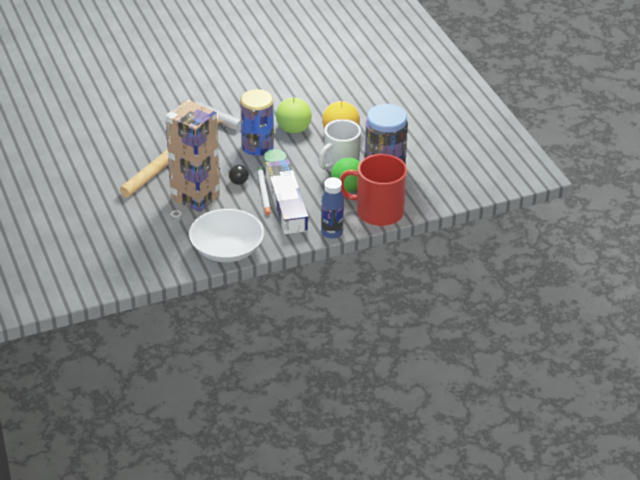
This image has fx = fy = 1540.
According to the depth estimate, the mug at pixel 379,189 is 9 ft from the camera.
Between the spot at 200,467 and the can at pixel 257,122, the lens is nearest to the can at pixel 257,122.
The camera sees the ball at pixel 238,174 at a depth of 10 ft.
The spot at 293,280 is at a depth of 13 ft.
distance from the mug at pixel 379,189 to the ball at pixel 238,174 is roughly 1 ft
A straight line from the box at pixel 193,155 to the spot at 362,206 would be 1 ft long.
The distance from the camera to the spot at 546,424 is 12 ft.
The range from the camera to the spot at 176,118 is 9 ft.
